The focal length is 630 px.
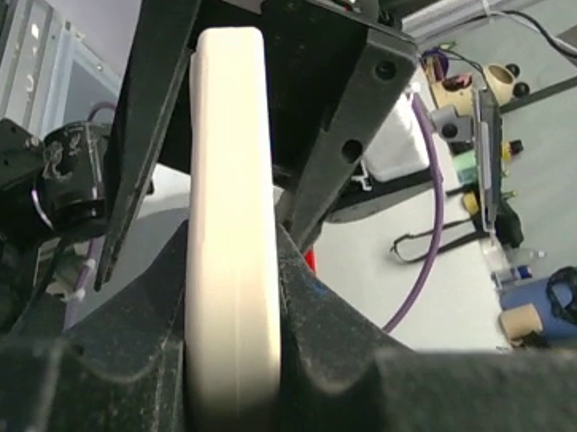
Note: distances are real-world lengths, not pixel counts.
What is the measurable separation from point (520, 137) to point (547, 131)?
0.375 ft

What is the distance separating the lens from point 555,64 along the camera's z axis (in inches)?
116.15

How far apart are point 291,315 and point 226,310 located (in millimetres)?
11

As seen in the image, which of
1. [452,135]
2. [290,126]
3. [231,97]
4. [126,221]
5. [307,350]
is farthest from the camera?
[452,135]

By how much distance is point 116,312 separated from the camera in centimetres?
8.8

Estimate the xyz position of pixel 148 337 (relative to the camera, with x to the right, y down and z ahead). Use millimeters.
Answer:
(-18, 15, 79)

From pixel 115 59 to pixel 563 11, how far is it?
22.61 inches

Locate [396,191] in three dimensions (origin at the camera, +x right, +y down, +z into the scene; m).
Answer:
(0.101, -0.024, 0.596)

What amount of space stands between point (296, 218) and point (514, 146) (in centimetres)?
281.6

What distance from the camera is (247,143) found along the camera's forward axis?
9.4cm

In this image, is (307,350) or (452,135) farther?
(452,135)

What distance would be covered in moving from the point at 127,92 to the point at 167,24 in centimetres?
2.9

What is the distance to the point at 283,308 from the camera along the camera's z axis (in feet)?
0.30

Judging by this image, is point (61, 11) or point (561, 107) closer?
point (61, 11)

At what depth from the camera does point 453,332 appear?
92.11 inches

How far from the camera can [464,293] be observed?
2383 mm

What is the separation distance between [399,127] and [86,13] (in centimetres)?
42.7

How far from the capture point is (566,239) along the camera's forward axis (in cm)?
256.7

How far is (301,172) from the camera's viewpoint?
234 mm

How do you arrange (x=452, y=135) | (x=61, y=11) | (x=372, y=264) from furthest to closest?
(x=372, y=264) → (x=452, y=135) → (x=61, y=11)

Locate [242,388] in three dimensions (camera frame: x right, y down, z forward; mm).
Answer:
(-6, 22, 82)

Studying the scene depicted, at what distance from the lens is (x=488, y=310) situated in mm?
2325

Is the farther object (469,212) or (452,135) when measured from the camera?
(469,212)
